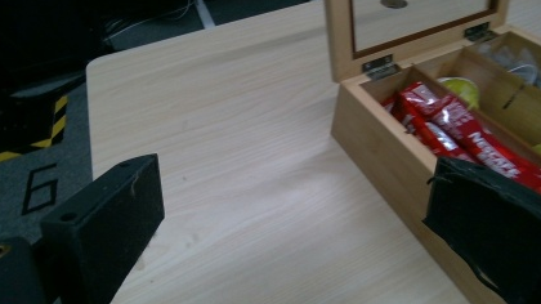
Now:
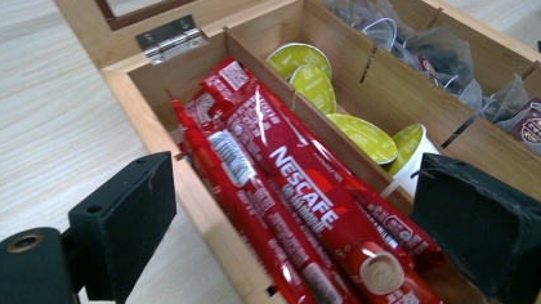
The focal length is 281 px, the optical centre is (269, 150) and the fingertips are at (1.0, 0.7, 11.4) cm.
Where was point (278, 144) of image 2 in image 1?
[474, 131]
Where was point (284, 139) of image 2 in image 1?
[477, 128]
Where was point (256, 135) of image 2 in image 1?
[458, 125]
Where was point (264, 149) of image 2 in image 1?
[464, 133]
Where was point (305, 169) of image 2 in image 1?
[493, 145]
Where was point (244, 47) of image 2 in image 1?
[428, 76]
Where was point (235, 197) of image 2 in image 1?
[448, 155]
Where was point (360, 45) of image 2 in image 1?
[509, 82]
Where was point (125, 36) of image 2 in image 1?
[357, 63]
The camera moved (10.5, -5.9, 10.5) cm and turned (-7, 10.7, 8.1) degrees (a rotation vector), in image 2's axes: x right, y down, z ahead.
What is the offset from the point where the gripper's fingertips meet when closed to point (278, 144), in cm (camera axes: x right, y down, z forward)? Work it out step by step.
In image 1: (474, 131)
Lens distortion: small
Corrected for the turn = (474, 131) rotated by (7, -10.7, -8.1) degrees = (399, 77)
Parallax in x = 399 - 278 = 121 px
Pixels from centre = 399 - 269 = 130 px
Depth = (focal length · move right - pixels from centre · move ahead) / parallax = (281 · 10.5 - 130 · 10.5) / 121 = (2950.5 - 1365) / 121 = 1585.5 / 121 = 13.1 cm
Right of the camera = (x - centre x) · depth / focal length = (278 - 269) · 13.1 / 281 = 0.4 cm
Down from the camera = (y - centre y) · depth / focal length = (144 - 150) · 13.1 / 281 = -0.3 cm
Offset = (right, down, depth) - fingertips = (0.4, -0.3, 13.1) - (1.0, 0.7, 11.4) = (-0.6, -1.0, 1.7) cm
Is that point where the fingertips would close? no
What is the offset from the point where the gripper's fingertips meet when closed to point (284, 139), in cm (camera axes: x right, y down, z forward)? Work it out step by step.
In image 1: (477, 128)
Lens distortion: small
Corrected for the turn = (477, 128) rotated by (7, -10.7, -8.1) degrees = (402, 74)
Parallax in x = 402 - 284 = 118 px
Pixels from centre = 402 - 269 = 133 px
Depth = (focal length · move right - pixels from centre · move ahead) / parallax = (281 · 10.5 - 133 · 10.5) / 118 = (2950.5 - 1396.5) / 118 = 1554 / 118 = 13.2 cm
Right of the camera = (x - centre x) · depth / focal length = (284 - 269) · 13.2 / 281 = 0.7 cm
Down from the camera = (y - centre y) · depth / focal length = (139 - 150) · 13.2 / 281 = -0.5 cm
Offset = (right, down, depth) - fingertips = (0.7, -0.5, 13.2) - (1.0, 0.7, 11.4) = (-0.3, -1.2, 1.8) cm
Is that point where the fingertips would close? no
